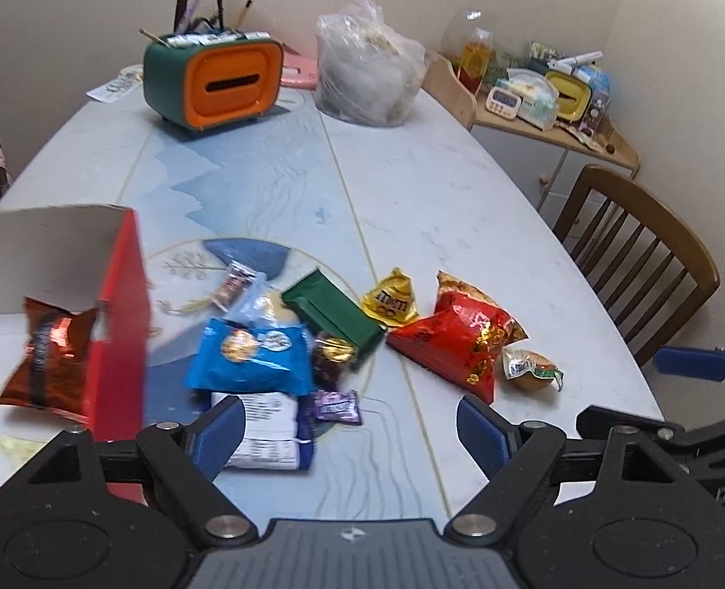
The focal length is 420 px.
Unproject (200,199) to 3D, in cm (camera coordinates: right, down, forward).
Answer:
(-19.3, -11.3, 46.7)

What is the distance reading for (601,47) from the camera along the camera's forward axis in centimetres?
102.2

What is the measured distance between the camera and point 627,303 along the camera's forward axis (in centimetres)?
95.5

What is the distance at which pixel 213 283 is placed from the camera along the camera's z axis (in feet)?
1.24

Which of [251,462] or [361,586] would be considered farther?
[251,462]

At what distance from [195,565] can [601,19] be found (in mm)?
1508

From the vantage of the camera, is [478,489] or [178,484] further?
[478,489]

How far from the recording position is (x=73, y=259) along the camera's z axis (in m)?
0.28

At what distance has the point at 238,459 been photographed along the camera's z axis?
252 millimetres

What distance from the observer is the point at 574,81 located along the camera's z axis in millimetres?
955

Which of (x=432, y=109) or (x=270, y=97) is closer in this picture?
(x=270, y=97)

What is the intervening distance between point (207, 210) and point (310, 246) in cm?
13.1

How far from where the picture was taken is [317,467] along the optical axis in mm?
276

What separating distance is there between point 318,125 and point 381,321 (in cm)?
44.9

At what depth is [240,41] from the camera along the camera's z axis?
51.5 centimetres

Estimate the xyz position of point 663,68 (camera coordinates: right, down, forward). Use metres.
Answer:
(0.870, -0.653, 0.844)

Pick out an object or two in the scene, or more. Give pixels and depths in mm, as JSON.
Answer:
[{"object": "wooden chair", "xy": [672, 232], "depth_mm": 790}, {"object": "purple candy", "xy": [336, 405], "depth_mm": 307}, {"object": "green packet", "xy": [331, 314], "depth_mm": 354}, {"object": "red box", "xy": [123, 321], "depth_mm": 237}, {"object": "orange foil snack bag", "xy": [50, 354], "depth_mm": 230}, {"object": "cluttered side cabinet", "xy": [541, 102], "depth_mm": 877}]

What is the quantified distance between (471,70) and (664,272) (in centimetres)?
68.6
